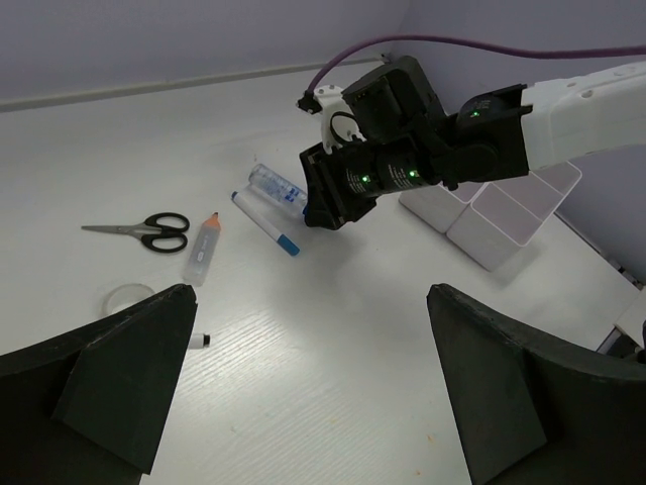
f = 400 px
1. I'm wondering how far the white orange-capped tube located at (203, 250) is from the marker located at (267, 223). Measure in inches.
3.7in
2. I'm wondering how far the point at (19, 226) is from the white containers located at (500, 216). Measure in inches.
23.6in
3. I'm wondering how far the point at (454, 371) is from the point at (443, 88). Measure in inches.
34.9in
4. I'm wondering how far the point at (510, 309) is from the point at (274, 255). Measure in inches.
13.3in
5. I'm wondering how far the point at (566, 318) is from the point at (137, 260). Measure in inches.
23.0in
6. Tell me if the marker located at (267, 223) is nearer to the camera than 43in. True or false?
true
